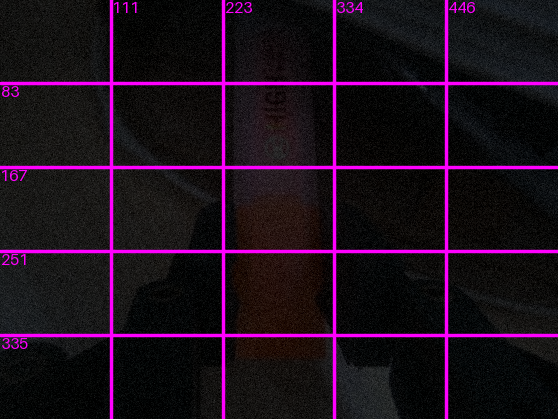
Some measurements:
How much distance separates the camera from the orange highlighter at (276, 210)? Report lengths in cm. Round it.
9 centimeters

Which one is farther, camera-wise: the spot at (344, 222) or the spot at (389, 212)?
the spot at (389, 212)

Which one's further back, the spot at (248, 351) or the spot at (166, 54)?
the spot at (166, 54)

